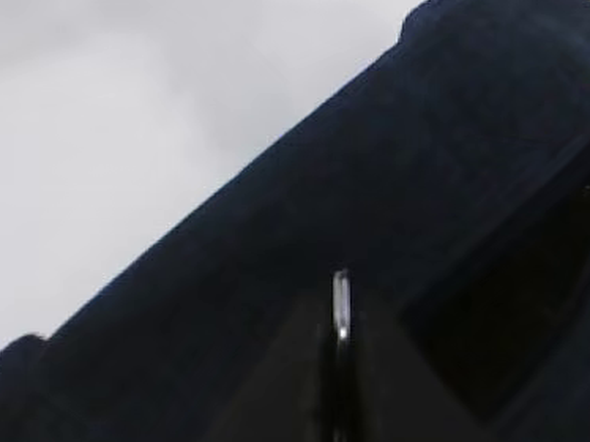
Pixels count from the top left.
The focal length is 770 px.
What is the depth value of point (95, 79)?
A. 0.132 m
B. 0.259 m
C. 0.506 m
C
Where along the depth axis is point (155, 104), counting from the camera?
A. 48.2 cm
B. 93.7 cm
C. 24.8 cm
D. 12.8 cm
A
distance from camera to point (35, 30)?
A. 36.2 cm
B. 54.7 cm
B
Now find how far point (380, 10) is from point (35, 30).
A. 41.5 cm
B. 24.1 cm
B
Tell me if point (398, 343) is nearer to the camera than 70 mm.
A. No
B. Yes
A
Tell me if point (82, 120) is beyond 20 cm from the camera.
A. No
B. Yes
B
